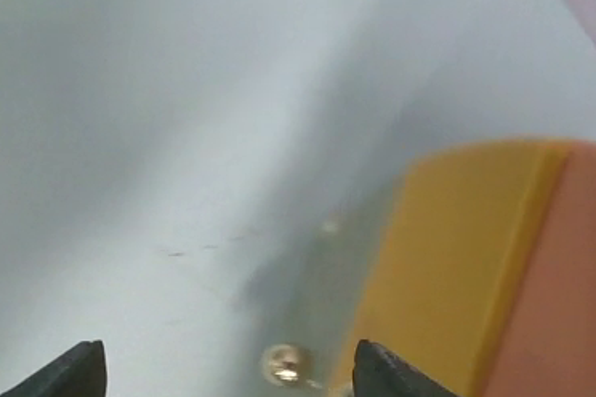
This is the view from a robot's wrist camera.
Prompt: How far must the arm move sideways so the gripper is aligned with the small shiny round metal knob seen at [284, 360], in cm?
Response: 2.6 cm right.

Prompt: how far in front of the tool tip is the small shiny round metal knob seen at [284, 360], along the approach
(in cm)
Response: 7.9 cm.

